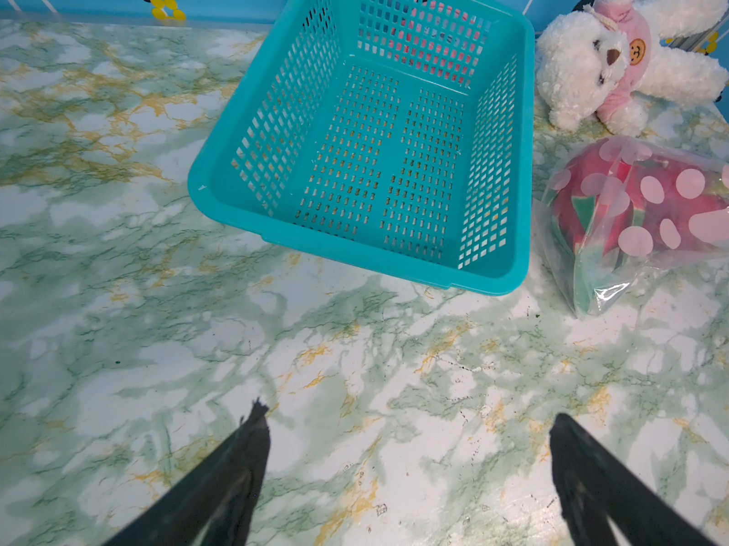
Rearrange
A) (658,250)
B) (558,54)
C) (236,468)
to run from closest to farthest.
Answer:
(236,468) → (658,250) → (558,54)

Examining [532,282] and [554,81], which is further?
[554,81]

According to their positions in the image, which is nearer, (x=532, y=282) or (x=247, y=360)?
(x=247, y=360)

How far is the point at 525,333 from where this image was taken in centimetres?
32.4

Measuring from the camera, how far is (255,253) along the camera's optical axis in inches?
13.00

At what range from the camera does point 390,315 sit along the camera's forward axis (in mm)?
320

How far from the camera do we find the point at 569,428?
0.264 feet

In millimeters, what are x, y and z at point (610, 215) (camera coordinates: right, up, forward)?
(259, 56, 288)

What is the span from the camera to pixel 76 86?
0.38 metres

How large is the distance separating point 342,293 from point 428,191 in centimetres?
16.3

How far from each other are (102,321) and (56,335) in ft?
0.10

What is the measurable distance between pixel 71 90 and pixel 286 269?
0.31 meters

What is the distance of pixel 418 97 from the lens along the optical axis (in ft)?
1.37

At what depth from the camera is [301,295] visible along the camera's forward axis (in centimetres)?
32.0

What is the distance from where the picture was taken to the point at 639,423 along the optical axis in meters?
0.30

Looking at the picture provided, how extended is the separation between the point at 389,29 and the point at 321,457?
46.8 centimetres

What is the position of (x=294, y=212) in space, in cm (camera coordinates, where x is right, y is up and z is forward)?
(-7.4, 6.3, 34.3)
